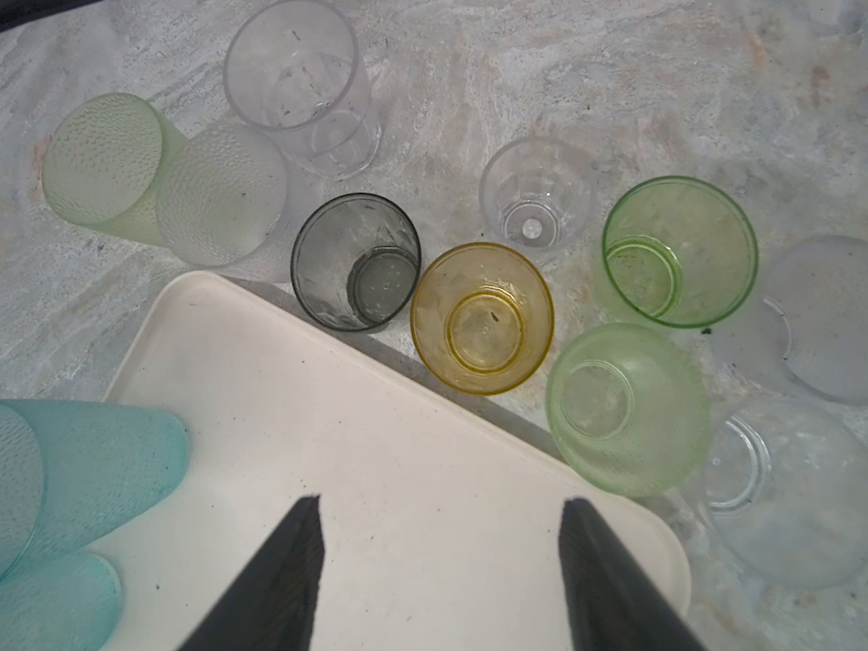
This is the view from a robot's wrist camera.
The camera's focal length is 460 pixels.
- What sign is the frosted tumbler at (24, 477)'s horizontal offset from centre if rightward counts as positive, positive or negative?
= negative
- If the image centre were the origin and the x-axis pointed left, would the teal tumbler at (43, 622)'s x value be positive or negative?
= positive
